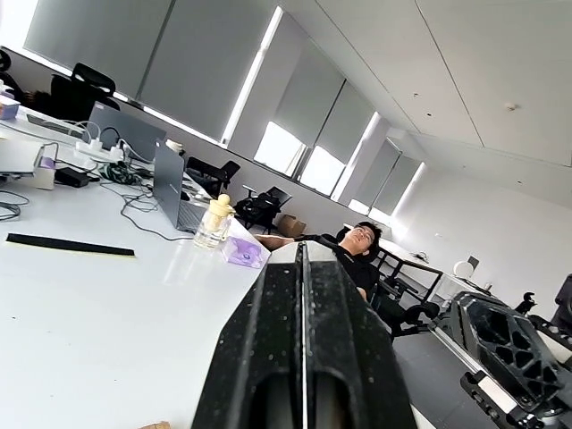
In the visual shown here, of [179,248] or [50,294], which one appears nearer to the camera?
[50,294]

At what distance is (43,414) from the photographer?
283 mm

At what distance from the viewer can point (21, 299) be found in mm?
398

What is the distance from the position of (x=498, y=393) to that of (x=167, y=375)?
1.342 feet

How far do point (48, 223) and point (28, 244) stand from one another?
111 millimetres

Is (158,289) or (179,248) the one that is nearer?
(158,289)

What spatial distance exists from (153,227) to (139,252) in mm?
177

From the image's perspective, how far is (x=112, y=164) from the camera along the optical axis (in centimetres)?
103.0

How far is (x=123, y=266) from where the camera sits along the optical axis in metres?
0.592

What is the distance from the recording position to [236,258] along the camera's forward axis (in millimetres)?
871

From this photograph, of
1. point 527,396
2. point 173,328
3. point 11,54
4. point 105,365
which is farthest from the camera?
point 11,54

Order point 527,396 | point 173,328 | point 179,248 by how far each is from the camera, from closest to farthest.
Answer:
1. point 527,396
2. point 173,328
3. point 179,248

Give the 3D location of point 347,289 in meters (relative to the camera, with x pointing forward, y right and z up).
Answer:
(0.069, 0.013, -0.014)

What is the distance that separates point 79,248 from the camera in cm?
57.6

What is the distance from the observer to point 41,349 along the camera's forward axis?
1.138ft

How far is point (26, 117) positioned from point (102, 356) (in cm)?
150.3

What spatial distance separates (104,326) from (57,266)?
17.5 cm

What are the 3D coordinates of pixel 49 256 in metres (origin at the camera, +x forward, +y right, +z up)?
(0.513, -0.466, -0.044)

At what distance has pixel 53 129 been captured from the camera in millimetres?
1282

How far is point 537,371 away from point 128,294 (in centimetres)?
58.8

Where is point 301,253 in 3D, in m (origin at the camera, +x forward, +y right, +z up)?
(0.087, 0.002, -0.007)

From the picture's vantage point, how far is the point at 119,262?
59.8 centimetres
